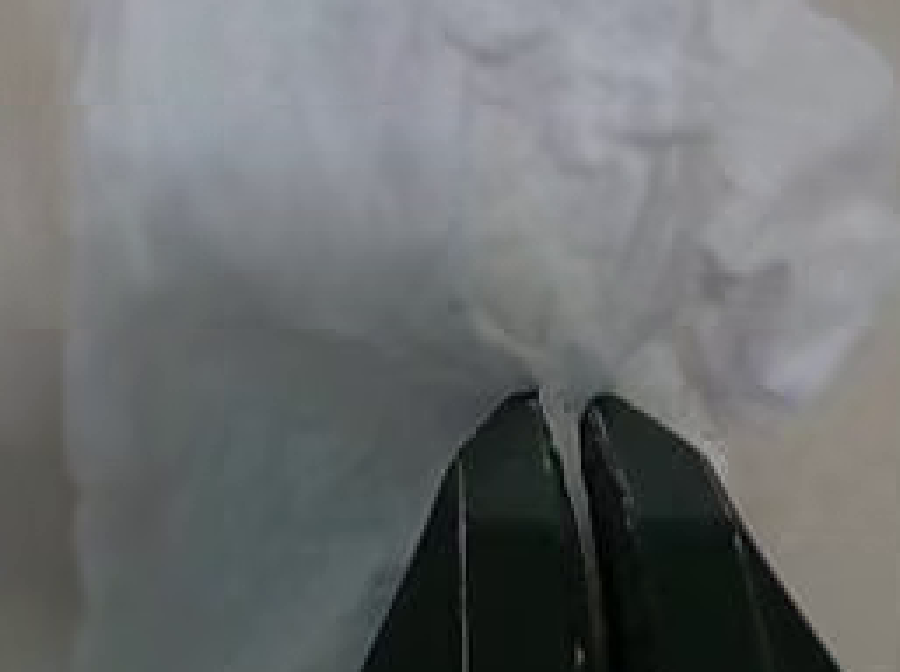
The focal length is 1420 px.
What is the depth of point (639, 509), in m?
0.09
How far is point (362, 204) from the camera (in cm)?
11.0
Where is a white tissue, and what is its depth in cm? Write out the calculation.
Location: (442, 131)
Edges: (71, 338), (842, 358)
Size in the image = sqrt((842 - 71)^2 + (358 - 338)^2) = 771 px
Real size ≈ 6.6 cm
Depth = focal length * real size / size in the image = 1420 * 6.6 / 771 = 12.2 cm
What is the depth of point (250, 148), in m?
0.11
